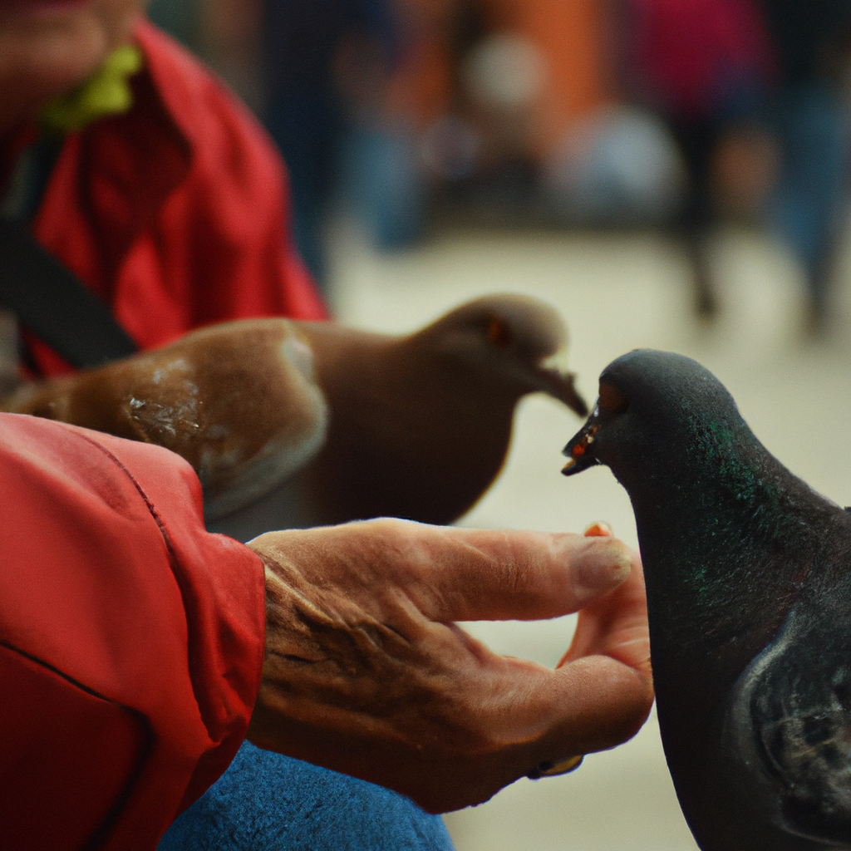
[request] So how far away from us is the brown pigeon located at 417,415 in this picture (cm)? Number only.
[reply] 66.2
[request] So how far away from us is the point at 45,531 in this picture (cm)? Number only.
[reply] 49.1
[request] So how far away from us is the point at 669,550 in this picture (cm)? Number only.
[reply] 53.0
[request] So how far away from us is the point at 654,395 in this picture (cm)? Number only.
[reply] 53.5
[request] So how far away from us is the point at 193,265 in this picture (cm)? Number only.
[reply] 89.5
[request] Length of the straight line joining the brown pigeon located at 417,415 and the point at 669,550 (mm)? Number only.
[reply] 158
